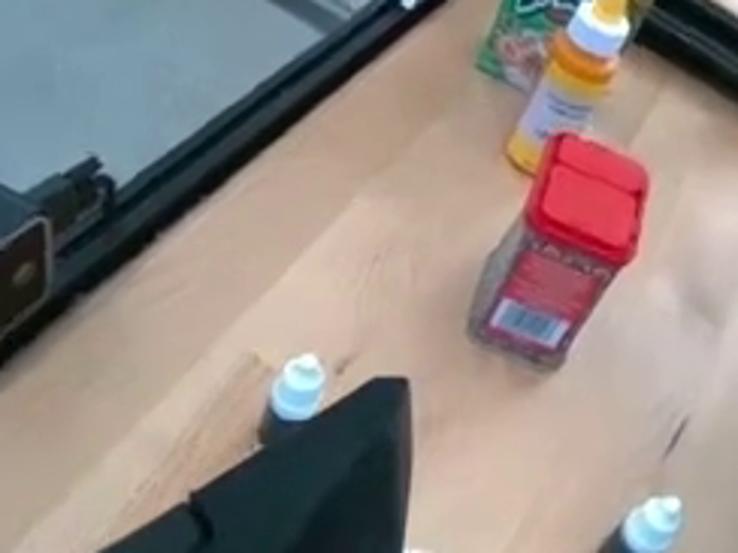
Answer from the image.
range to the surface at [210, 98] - 174.6 cm
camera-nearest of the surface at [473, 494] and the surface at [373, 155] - the surface at [473, 494]
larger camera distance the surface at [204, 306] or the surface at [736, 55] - the surface at [736, 55]
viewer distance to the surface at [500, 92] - 56.1 cm
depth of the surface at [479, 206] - 49.4 cm
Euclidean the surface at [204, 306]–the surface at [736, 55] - 41.0 cm
